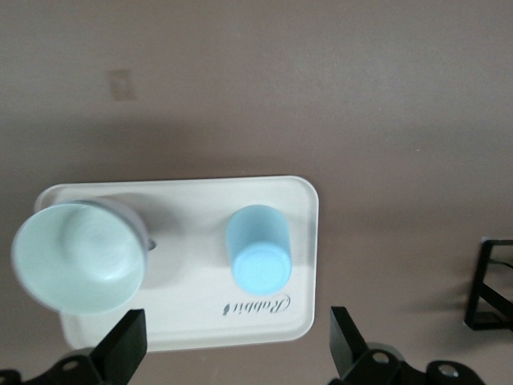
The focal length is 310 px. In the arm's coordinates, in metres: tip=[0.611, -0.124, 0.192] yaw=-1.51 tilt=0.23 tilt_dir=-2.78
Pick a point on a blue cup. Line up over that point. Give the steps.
Blue cup: pixel (257, 228)
Where the gripper would land: (237, 198)
Gap right in the image ≈ 0.019 m
Gap up in the image ≈ -0.015 m
Image right, in the arm's axes = (cos(yaw), sin(yaw)) = (cos(-1.51), sin(-1.51)) = (0.061, -0.998)
Image up, in the arm's axes = (-sin(yaw), cos(yaw)) = (0.998, 0.061)
Move = gap right × image right + gap up × image up = 0.019 × (0.061, -0.998) + (-0.015) × (0.998, 0.061) = (-0.014, -0.020) m
New position = tip + move = (0.611, -0.124) + (-0.014, -0.020) = (0.597, -0.144) m
Length of the move = √((-0.014)² + (-0.020)²) = 0.024 m
Lined up before moving (within 0.02 m)? 0.024 ≥ 0.02, so no
